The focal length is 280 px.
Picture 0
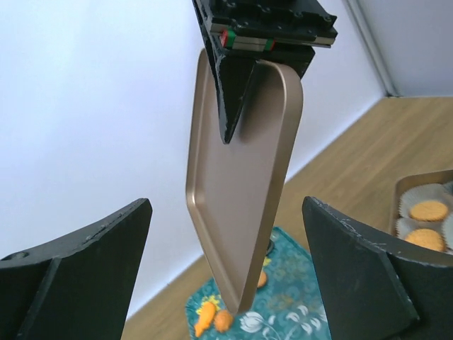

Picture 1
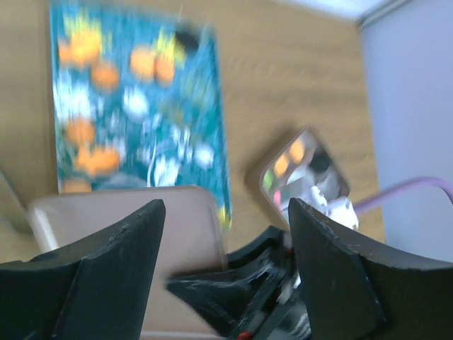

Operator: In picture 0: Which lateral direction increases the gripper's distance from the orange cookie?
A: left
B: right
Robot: A: left
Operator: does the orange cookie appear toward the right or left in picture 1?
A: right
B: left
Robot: B: left
